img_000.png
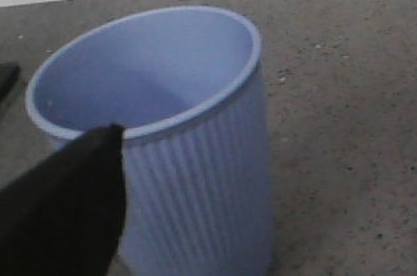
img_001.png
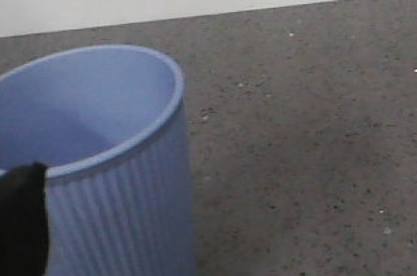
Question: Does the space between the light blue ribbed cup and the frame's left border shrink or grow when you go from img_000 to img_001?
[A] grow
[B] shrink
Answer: [B] shrink

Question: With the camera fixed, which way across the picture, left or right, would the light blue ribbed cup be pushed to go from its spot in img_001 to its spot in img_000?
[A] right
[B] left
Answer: [A] right

